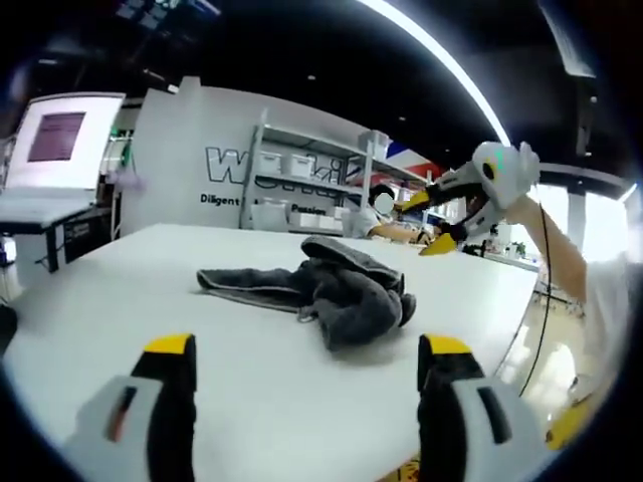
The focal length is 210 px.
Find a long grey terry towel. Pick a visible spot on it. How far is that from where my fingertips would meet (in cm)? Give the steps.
Where the fingertips would meet: pixel (313, 323), depth ≈ 12.4 cm
Long grey terry towel: pixel (345, 290), depth ≈ 28.1 cm
Ahead = object depth - fingertip depth = 28.1 - 12.4 = 15.7 cm
Right of the fingertips ≈ 4.0 cm
Down from the fingertips ≈ 1.6 cm
Straight-line distance = sqrt(ahead^2 + right^2 + down^2) = sqrt(15.7^2 + 4.0^2 + 1.6^2) = 16.3 cm
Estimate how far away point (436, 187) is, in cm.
28.5
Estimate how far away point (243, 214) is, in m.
2.623
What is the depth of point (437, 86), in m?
1.985
